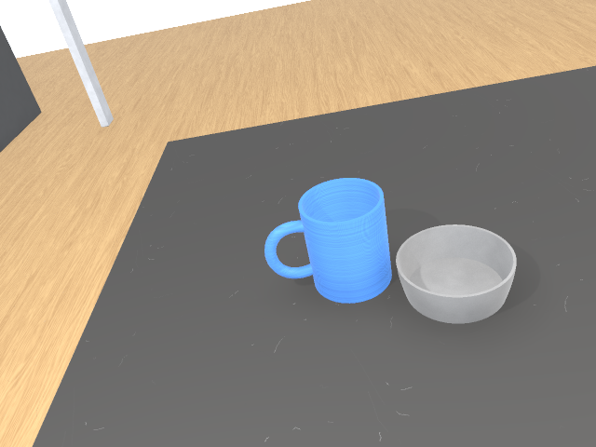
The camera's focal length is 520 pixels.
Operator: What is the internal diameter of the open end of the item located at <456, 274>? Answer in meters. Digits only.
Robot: 0.09
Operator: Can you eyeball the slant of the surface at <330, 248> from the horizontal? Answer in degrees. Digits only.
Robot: 90
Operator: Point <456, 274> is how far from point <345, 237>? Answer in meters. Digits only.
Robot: 0.11
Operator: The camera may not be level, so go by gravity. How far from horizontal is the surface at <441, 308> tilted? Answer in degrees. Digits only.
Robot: 80
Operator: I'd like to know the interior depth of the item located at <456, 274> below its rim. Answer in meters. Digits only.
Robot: 0.03
